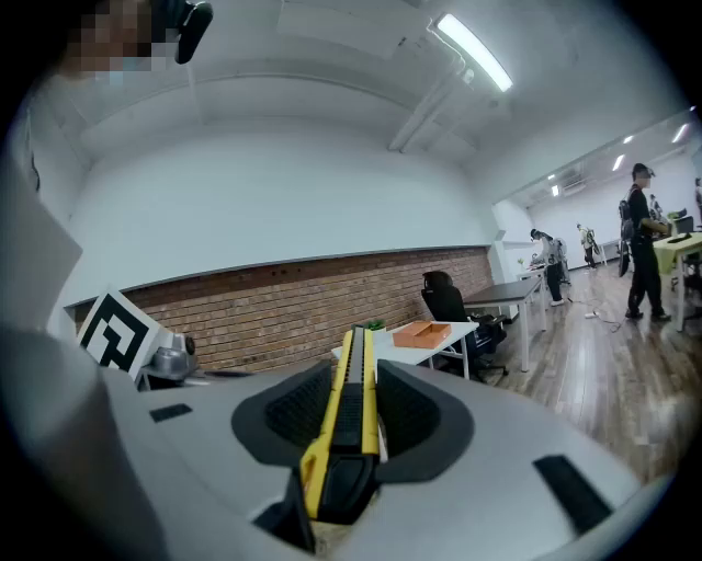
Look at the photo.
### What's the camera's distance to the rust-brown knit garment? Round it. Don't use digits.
Not in this picture.

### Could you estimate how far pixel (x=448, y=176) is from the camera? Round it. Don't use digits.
Two hundred twenty-two centimetres.

